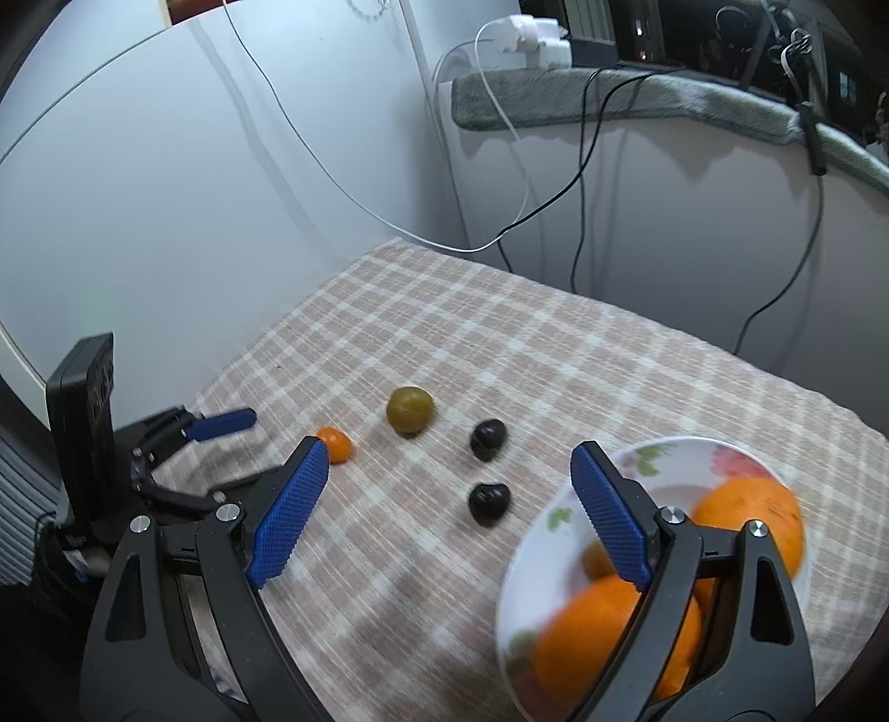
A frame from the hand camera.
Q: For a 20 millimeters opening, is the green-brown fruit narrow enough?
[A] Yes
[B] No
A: B
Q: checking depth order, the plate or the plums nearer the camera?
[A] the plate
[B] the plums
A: A
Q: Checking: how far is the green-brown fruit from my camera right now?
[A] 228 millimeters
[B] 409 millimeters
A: A
